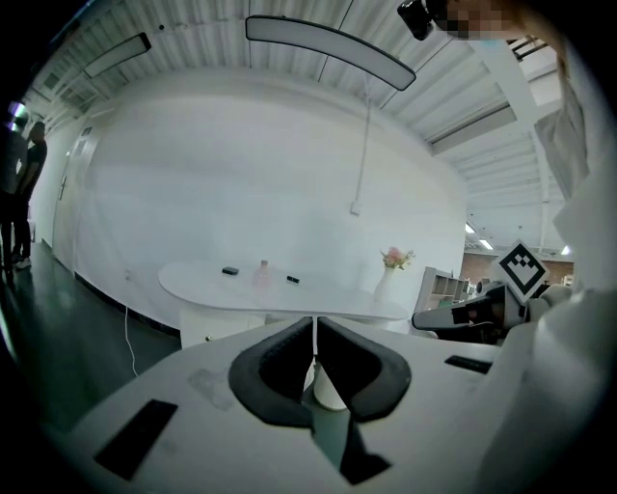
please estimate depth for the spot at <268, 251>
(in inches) About 37.0 inches
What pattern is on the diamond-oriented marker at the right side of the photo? It has a black and white pattern of square blocks, like a fiducial marker.
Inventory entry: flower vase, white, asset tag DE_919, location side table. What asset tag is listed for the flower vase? DE_919
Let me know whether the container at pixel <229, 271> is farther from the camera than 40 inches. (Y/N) N
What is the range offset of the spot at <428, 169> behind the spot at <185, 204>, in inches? About 17.2 inches
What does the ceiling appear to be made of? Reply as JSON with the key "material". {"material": "corrugated metal"}
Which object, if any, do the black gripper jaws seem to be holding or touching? a whitish object, partly hidden
